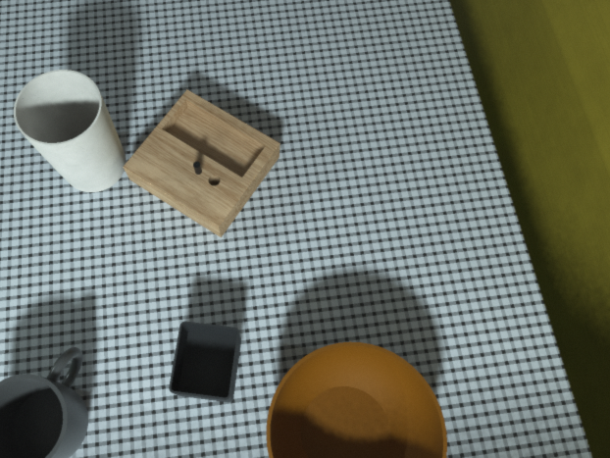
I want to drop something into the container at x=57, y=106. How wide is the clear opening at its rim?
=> around 3.1 inches
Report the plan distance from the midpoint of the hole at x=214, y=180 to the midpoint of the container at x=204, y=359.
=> around 7.5 inches
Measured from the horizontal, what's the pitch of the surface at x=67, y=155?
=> around 88°
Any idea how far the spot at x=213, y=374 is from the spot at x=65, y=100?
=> around 12.7 inches
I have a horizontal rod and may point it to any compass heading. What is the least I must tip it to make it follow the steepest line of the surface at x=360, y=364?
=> around 59°
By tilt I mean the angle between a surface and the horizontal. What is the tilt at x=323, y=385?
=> around 41°
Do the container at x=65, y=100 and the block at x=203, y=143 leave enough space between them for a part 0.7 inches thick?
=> nope
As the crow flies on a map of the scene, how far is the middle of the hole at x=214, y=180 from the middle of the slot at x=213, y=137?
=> around 2.1 inches
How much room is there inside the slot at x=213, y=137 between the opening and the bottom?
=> around 0.6 inches
